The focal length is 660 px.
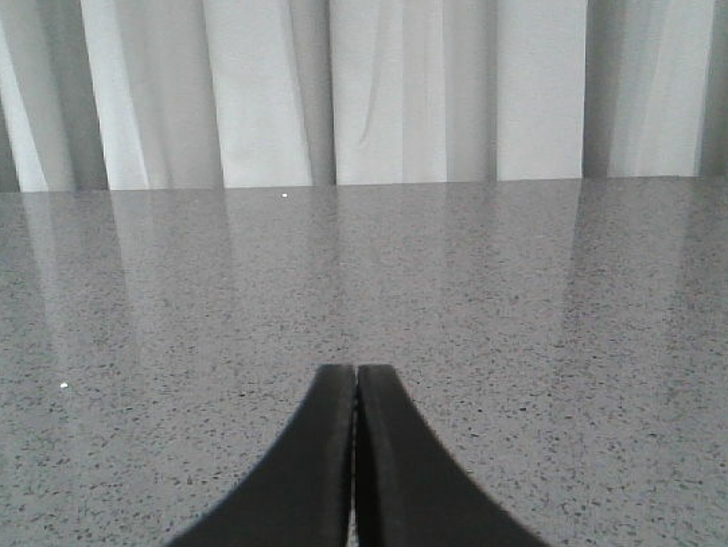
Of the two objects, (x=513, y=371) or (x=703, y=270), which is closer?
(x=513, y=371)

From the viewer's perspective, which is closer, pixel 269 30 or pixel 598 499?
pixel 598 499

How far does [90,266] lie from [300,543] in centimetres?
51.9

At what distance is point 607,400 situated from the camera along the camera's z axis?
347 mm

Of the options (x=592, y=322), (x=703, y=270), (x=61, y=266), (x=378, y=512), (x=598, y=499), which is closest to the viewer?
(x=378, y=512)

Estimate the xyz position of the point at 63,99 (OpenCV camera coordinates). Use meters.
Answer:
(-0.330, -0.192, 0.724)

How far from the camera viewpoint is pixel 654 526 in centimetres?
26.7

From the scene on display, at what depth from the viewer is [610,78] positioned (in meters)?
0.706

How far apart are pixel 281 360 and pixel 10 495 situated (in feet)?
0.498

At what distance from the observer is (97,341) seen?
41.9 cm

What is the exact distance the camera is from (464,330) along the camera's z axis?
1.380 feet

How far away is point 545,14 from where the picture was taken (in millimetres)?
662

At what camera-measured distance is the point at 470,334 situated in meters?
0.415

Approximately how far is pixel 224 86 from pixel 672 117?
0.476m

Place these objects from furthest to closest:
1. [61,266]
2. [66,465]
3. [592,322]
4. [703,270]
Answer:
[61,266] > [703,270] > [592,322] > [66,465]

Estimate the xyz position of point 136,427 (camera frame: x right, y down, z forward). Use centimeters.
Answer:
(-11.3, 7.7, 33.3)

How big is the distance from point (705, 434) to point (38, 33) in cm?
70.1

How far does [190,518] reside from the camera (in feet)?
0.905

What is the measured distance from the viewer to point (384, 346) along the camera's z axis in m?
0.403

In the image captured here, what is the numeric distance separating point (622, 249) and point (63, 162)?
595 mm

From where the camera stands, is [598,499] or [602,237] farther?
[602,237]

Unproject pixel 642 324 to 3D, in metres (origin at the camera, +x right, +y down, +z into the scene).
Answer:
(0.175, 0.032, 0.423)

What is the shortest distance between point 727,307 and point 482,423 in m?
0.216
